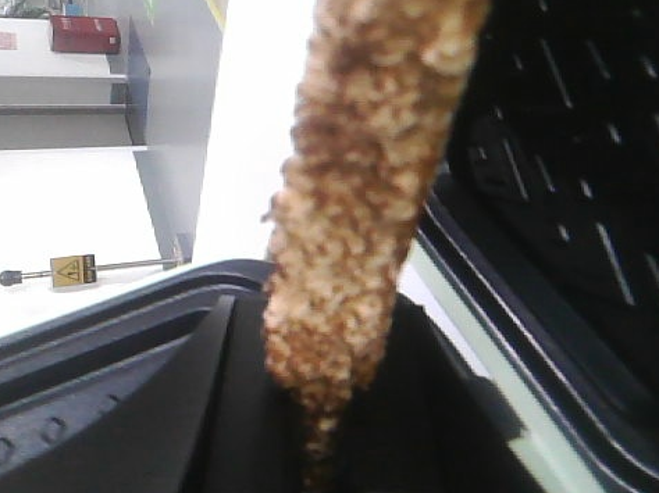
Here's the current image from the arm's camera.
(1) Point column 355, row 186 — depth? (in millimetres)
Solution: Roughly 73 mm
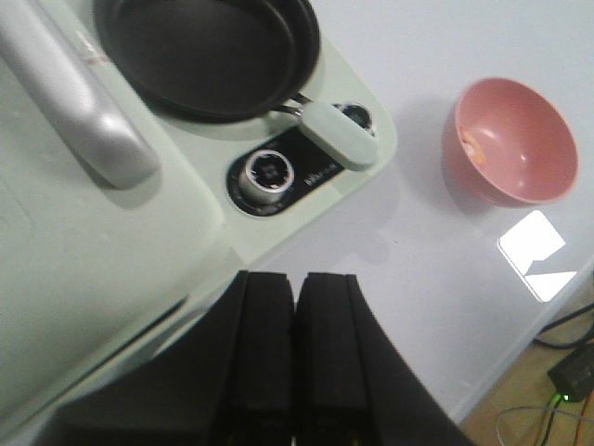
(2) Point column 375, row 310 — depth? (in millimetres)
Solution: Roughly 379 mm
